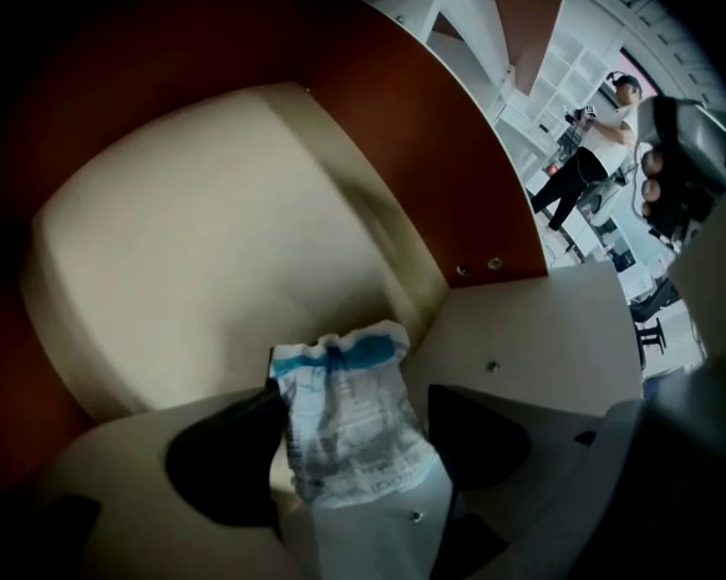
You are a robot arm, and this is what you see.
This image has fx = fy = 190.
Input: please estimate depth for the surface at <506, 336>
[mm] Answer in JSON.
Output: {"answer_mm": 116}
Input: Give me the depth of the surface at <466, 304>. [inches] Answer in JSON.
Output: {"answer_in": 6.6}
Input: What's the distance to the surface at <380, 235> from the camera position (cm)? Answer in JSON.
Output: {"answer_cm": 14.9}
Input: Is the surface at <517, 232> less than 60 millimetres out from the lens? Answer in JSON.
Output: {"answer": false}
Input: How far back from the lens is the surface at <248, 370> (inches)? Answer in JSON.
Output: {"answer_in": 3.3}
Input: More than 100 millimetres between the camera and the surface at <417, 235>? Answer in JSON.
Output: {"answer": true}
